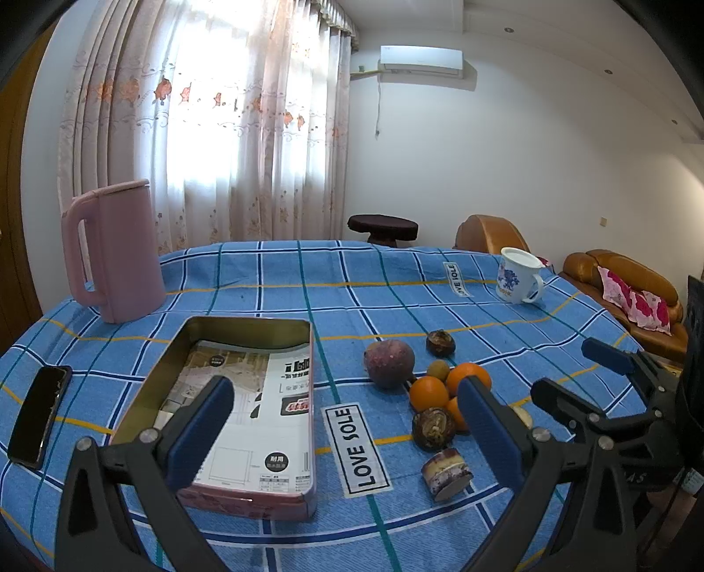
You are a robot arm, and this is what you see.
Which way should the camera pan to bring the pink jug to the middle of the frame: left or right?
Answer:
left
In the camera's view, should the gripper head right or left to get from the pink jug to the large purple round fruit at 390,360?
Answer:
right
